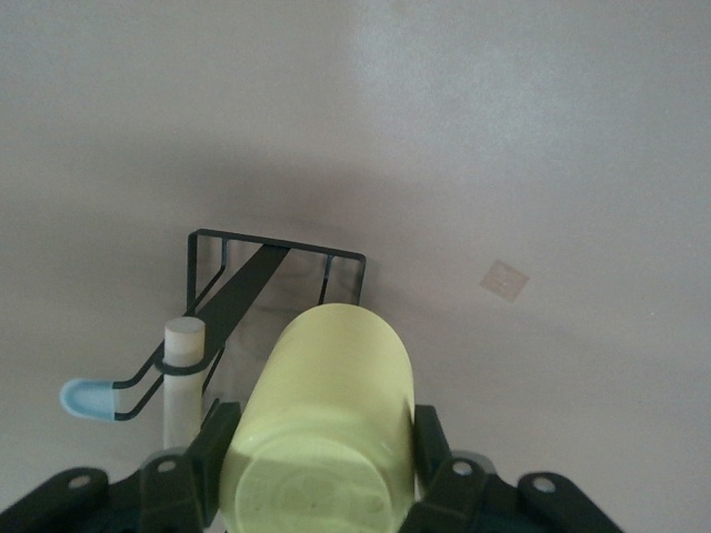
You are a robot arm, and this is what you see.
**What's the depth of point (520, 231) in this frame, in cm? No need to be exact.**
about 31 cm

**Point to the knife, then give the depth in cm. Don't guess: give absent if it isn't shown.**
absent

